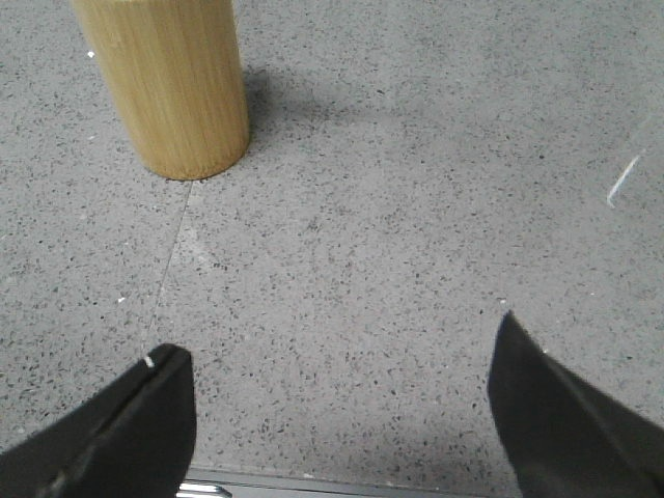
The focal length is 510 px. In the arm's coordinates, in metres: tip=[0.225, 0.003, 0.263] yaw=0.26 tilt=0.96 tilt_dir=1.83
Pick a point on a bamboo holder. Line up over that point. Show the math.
Bamboo holder: at (167, 54)
Where the gripper would land: (345, 488)
Offset right in the image ≈ -0.085 m
Offset up in the image ≈ 0.186 m
Image right, in the arm's axes = (cos(yaw), sin(yaw)) = (cos(0.26), sin(0.26)) = (0.966, 0.257)
Image up, in the arm's axes = (-sin(yaw), cos(yaw)) = (-0.257, 0.966)
Move = offset right × image right + offset up × image up = -0.085 × (0.966, 0.257) + 0.186 × (-0.257, 0.966) = (-0.130, 0.158) m
Target = tip + move = (0.225, 0.003) + (-0.130, 0.158) = (0.095, 0.161) m
Length of the move = √((-0.130)² + 0.158²) = 0.205 m
Lined up before the move (within 0.02 m)? 0.205 ≥ 0.02, so no
